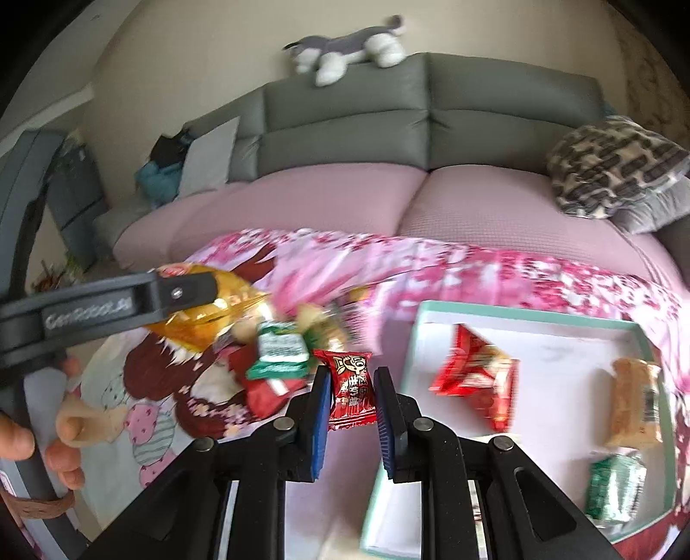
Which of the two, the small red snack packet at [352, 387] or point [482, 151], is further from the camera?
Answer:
Between point [482, 151] and the small red snack packet at [352, 387], the one that lies farther from the camera is point [482, 151].
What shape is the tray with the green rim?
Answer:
The tray is rectangular.
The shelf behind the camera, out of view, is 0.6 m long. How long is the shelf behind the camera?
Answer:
The shelf behind the camera is 0.6 m long.
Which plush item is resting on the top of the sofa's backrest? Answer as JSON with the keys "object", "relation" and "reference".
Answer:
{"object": "grey and white stuffed animal", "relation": "on", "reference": "sofa backrest"}
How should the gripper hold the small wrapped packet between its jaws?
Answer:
It should pinch the packet gently but firmly so that it neither slips nor gets crushed.
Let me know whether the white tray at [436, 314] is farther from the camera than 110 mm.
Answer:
yes
